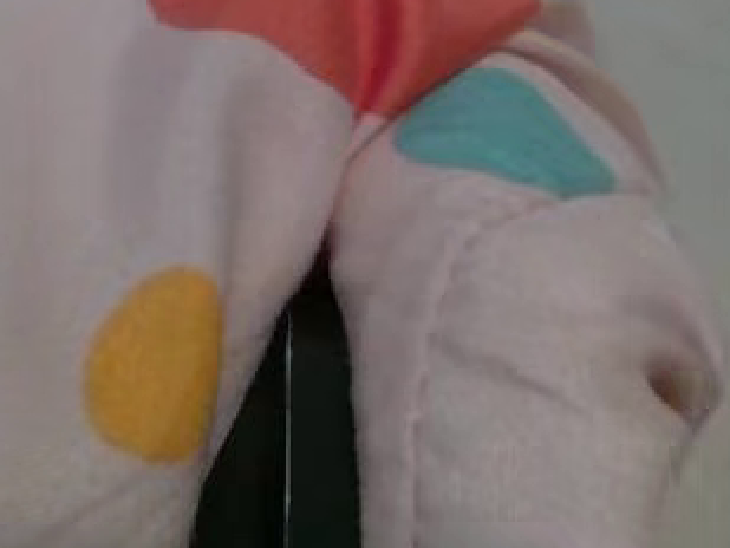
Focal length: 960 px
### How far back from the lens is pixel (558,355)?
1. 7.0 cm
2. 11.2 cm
1

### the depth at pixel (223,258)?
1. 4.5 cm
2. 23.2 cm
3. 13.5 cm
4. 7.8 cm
4

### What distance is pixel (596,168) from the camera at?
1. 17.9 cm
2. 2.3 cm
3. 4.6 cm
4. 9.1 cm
4

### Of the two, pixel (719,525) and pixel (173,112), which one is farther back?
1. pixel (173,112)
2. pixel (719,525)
2

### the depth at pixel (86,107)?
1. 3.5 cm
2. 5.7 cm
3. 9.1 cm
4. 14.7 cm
3

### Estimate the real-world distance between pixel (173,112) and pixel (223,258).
1.9 cm

